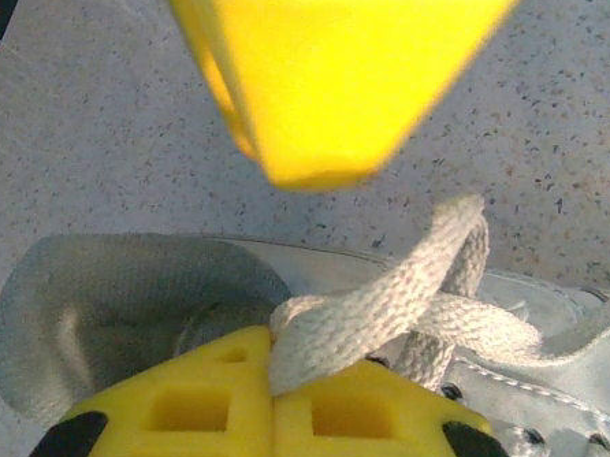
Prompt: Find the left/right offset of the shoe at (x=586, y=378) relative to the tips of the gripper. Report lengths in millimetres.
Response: right by 61 millimetres

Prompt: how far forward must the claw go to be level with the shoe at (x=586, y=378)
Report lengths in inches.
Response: around 0.3 inches

